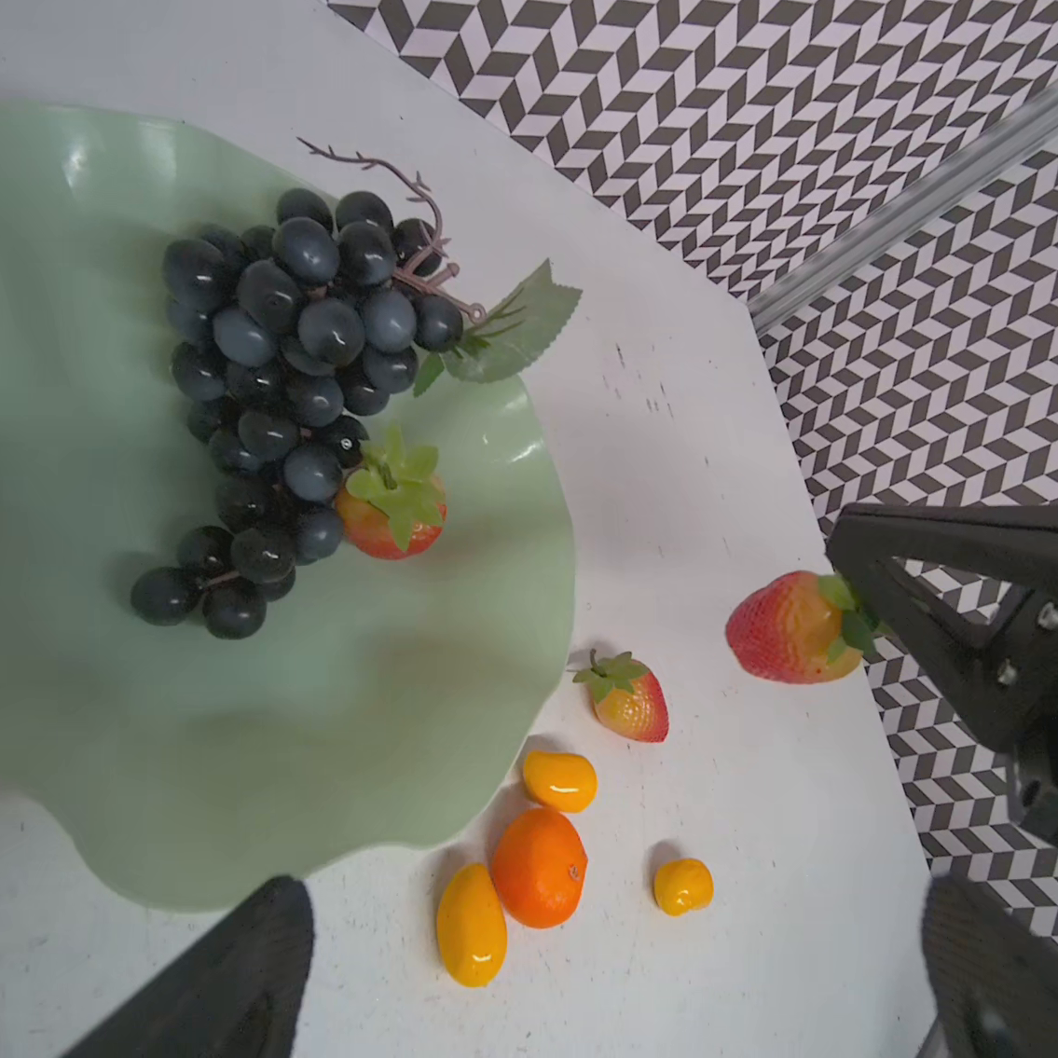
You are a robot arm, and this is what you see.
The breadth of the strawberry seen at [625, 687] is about 3.6 centimeters.
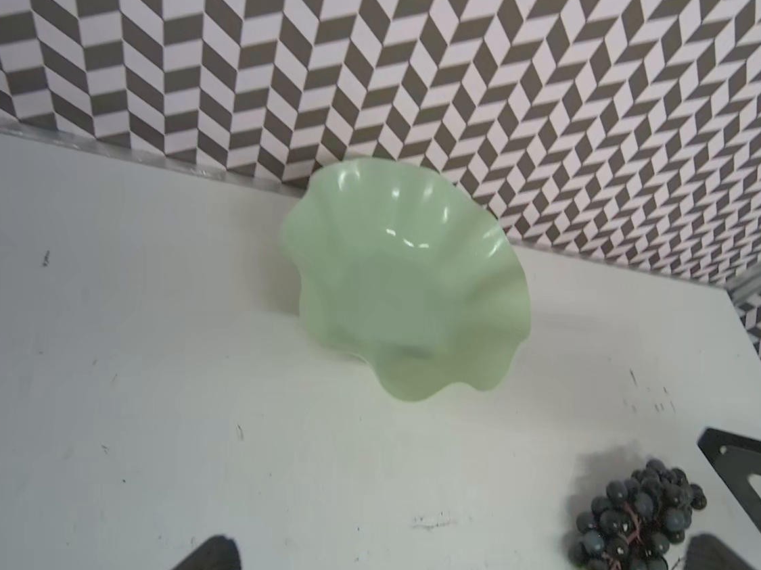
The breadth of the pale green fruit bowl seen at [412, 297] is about 24.6 centimeters.
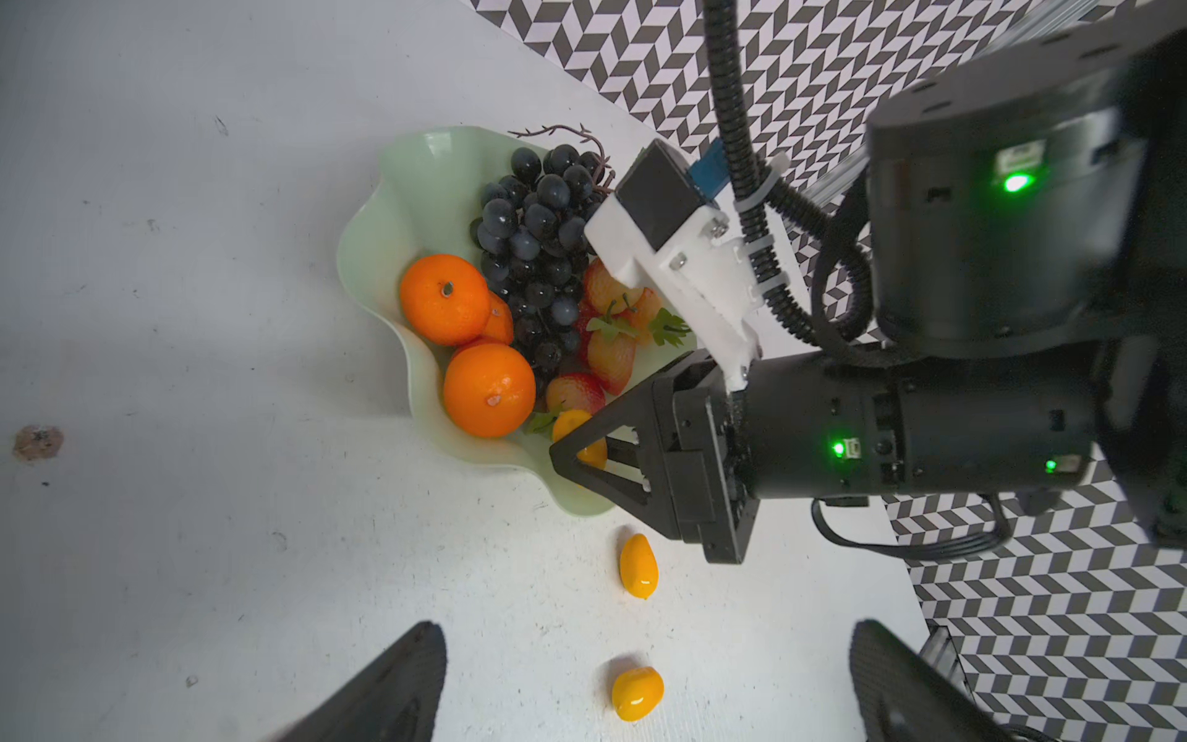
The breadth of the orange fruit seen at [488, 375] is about 4.3 centimeters.
